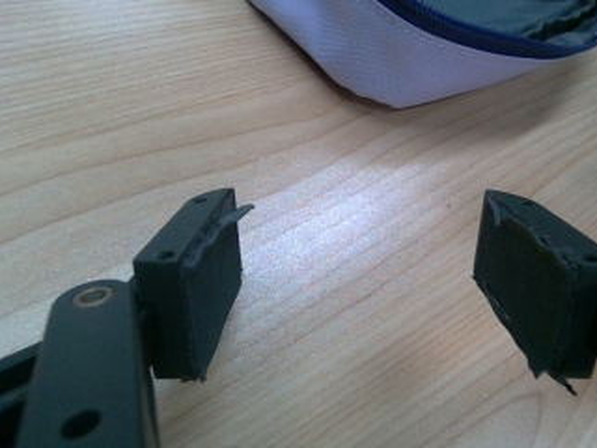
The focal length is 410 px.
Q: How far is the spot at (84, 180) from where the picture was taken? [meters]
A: 0.123 meters
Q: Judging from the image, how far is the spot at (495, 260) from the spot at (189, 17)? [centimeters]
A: 14.7 centimeters
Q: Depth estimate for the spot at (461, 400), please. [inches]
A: 4.5 inches
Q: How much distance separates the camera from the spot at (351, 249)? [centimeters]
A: 13.1 centimeters
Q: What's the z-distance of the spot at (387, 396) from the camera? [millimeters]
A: 111 millimeters
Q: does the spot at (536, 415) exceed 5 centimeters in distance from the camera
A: Yes
